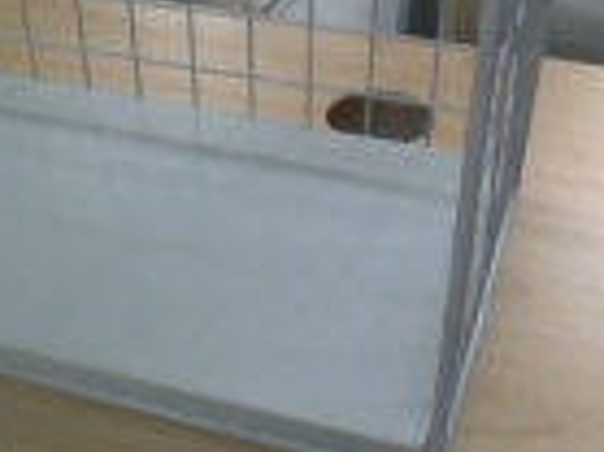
The spot at 158,210 further away than the spot at 315,375?
Yes
Tell me if the spot at 180,84 is nearer to the camera than 1000 mm.
Yes
Need depth of the spot at 449,223 from the camera.
Approx. 344 mm
How far is the spot at 206,36 from me, looking through this camera?
Approx. 495 mm
Estimate depth: the spot at 189,297.
Approx. 315 mm
please estimate depth for the spot at 10,271
Approx. 327 mm
